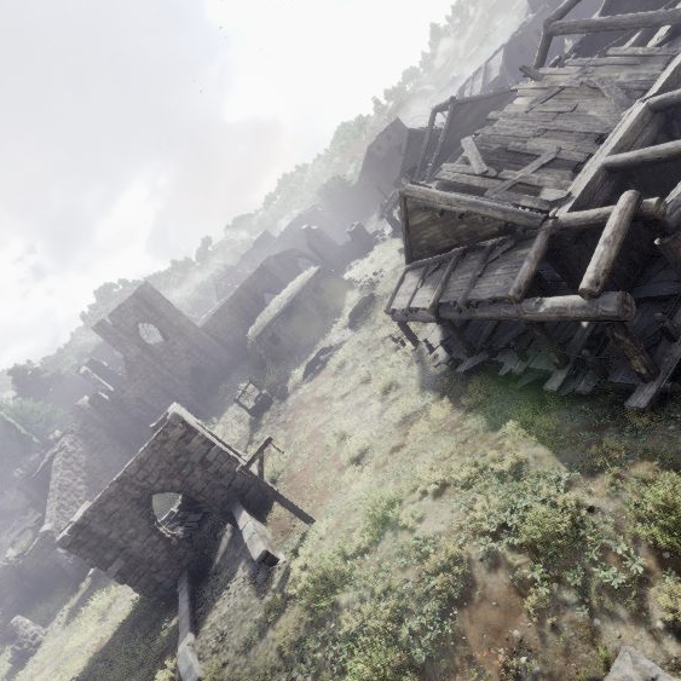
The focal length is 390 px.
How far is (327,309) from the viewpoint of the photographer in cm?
3170

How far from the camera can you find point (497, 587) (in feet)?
24.8

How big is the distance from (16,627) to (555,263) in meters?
30.6

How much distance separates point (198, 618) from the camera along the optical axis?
1298cm

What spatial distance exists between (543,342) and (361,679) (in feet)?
29.6

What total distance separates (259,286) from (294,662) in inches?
1302

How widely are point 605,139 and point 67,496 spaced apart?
35.2 meters

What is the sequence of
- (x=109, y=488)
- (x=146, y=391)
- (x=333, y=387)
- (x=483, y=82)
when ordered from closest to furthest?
1. (x=109, y=488)
2. (x=333, y=387)
3. (x=146, y=391)
4. (x=483, y=82)

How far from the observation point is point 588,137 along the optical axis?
11648mm

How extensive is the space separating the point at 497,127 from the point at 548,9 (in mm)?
37348

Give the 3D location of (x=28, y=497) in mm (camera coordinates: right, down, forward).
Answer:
(-28553, 14433, 36301)

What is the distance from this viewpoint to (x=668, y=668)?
17.8ft

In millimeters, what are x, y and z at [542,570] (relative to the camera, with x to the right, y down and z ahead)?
(3855, 4376, 7181)

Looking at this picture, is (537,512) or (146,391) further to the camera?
(146,391)

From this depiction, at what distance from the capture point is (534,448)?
958 centimetres

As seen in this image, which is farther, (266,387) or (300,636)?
(266,387)

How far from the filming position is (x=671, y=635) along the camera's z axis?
562cm

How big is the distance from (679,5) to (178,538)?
2841 cm

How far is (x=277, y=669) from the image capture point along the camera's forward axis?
9359 millimetres

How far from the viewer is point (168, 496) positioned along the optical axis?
87.1 ft

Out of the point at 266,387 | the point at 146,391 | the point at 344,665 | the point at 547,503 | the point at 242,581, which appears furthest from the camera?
the point at 146,391

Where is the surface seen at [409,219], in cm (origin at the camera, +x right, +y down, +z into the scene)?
(277, -482, 1541)

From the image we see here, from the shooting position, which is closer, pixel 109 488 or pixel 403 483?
pixel 403 483
